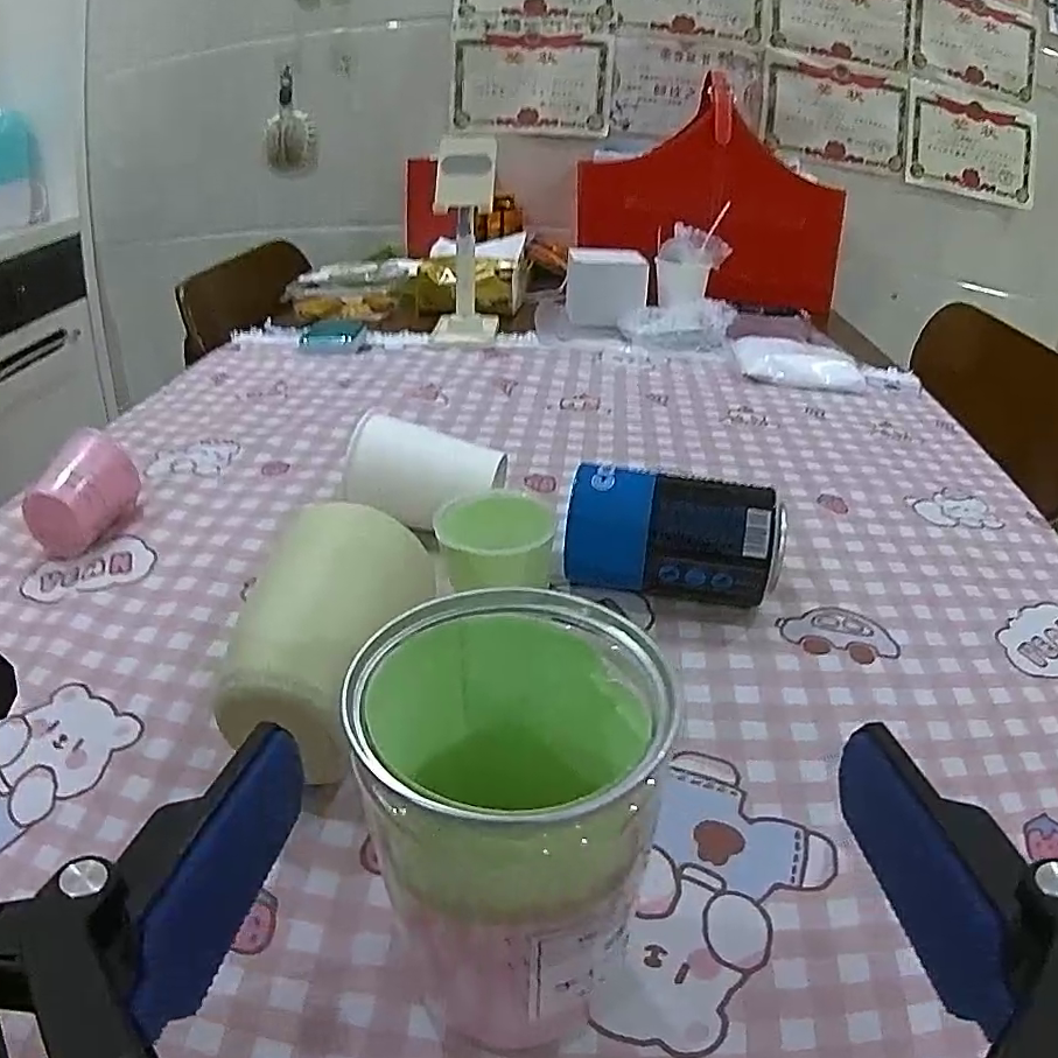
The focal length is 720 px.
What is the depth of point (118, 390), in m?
1.424
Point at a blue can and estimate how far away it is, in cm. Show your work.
Pixel: (638, 530)
Edges: (567, 521), (782, 550)
Size in pixels = √((782 - 567)² + (550 - 521)²) = 217 px
Physical size ≈ 11.0 cm
Depth = focal length × physical size / size in pixels = 720 × 11.0 / 217 = 36.5 cm
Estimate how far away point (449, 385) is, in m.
0.664
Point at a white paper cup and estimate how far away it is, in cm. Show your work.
Pixel: (405, 473)
Edges: (347, 454), (471, 495)
Size in pixels = √((471 - 347)² + (495 - 454)²) = 131 px
Physical size ≈ 7.7 cm
Depth = focal length × physical size / size in pixels = 720 × 7.7 / 131 = 42.3 cm
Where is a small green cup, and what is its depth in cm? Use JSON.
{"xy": [476, 525], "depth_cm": 38.6}
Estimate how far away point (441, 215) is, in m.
1.062
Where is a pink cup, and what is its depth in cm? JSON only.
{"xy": [88, 488], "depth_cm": 38.8}
